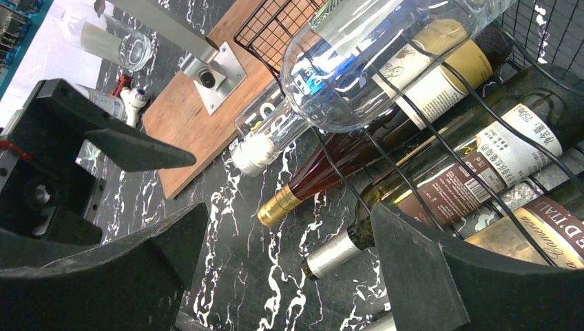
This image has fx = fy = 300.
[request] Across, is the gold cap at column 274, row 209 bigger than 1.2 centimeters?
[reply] yes
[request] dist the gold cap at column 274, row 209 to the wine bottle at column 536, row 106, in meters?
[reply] 0.28 meters
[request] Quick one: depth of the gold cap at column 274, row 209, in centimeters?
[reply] 38 centimeters
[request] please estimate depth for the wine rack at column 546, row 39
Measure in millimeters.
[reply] 293 millimeters
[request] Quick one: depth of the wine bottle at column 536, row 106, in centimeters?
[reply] 23 centimeters
